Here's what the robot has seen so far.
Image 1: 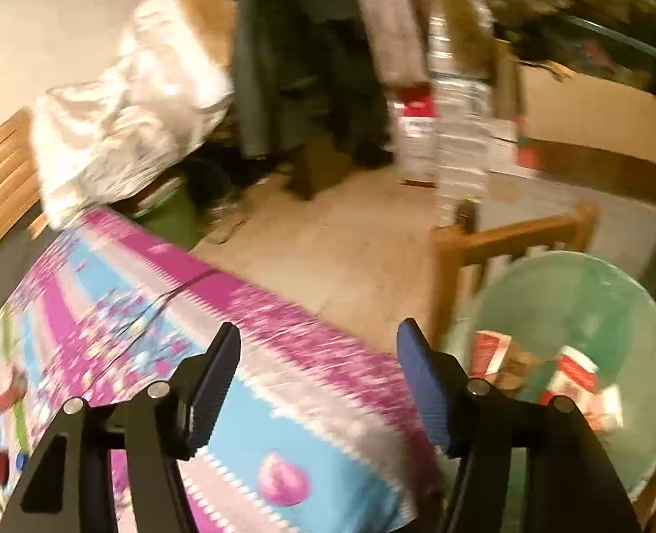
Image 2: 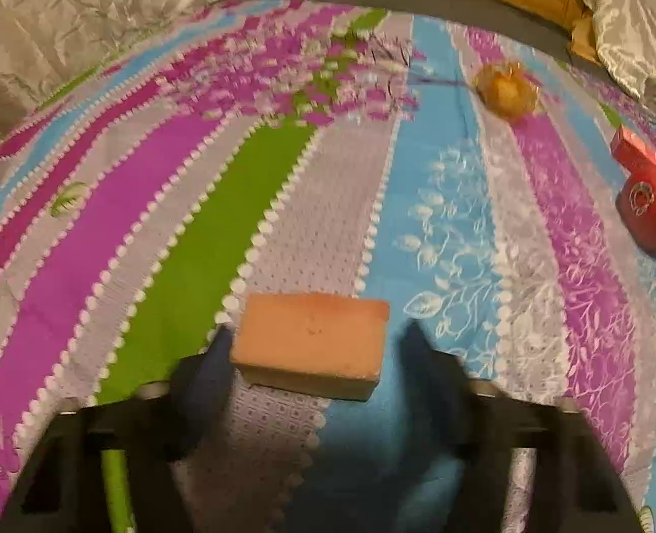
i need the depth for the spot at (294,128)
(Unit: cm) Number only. 22.1
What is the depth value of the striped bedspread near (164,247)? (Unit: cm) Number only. 15.7
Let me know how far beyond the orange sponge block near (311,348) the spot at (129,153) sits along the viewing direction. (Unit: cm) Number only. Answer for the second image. 10.8
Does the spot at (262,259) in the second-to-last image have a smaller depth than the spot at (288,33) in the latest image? nope
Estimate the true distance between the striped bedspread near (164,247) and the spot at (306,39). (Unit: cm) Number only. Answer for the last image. 37.3
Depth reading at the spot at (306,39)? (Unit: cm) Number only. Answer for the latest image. 35.4
